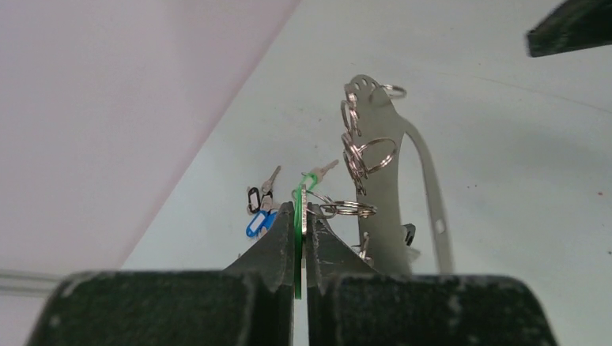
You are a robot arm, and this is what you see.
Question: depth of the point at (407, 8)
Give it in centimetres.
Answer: 51.0 cm.

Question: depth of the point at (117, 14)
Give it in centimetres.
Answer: 52.9 cm.

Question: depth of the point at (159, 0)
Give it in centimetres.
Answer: 55.2 cm.

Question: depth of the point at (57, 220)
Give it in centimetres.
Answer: 62.8 cm.

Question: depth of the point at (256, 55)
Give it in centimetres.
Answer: 69.7 cm.

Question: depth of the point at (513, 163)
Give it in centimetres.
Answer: 35.3 cm.

